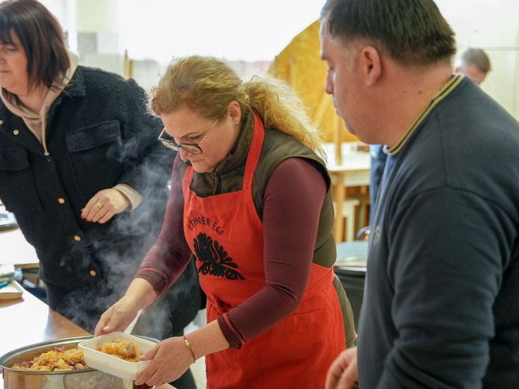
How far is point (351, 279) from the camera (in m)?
2.965
